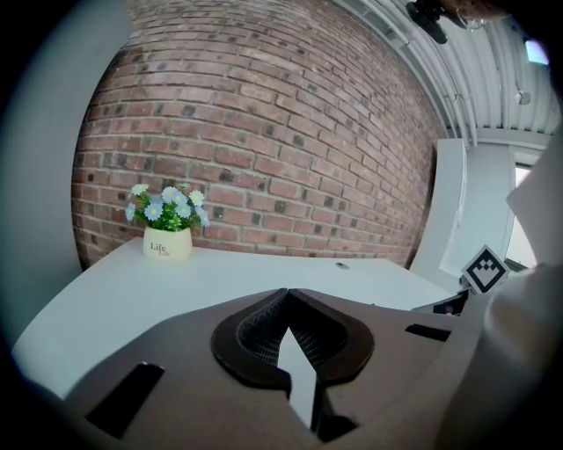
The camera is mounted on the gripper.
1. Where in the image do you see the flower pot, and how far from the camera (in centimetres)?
column 167, row 239, 24 centimetres
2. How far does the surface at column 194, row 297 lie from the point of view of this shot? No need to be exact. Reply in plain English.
About 19 centimetres.
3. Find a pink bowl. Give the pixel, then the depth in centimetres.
I can't see the pink bowl here.
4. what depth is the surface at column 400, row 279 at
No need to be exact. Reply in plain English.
46 centimetres from the camera.
